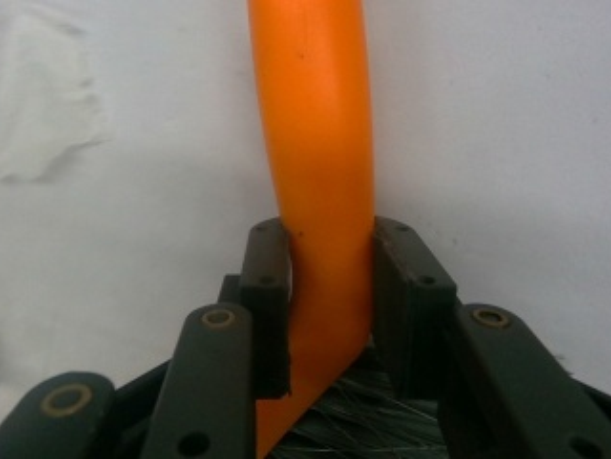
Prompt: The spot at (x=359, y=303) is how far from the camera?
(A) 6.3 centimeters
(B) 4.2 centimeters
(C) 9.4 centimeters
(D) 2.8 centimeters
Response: C

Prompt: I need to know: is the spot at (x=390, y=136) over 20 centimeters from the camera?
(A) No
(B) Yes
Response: A

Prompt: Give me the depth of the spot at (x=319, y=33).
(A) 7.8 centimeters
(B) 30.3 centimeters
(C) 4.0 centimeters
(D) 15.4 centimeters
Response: A

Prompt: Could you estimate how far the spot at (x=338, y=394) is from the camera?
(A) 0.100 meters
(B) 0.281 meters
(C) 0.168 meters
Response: A

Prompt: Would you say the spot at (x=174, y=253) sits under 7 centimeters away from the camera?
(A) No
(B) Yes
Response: A

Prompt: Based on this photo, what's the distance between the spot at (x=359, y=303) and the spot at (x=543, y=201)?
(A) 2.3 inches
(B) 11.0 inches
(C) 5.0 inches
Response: A

